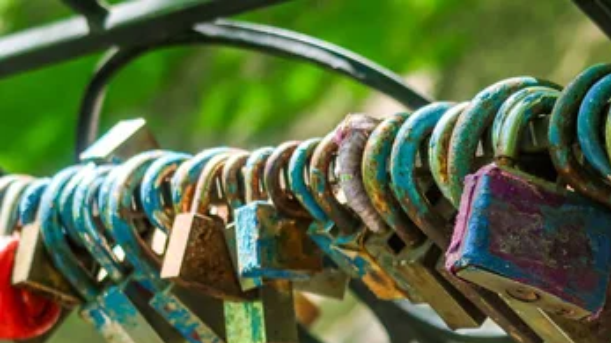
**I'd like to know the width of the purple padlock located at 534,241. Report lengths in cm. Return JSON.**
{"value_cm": 4.9}

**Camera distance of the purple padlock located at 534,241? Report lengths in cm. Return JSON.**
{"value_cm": 63.3}

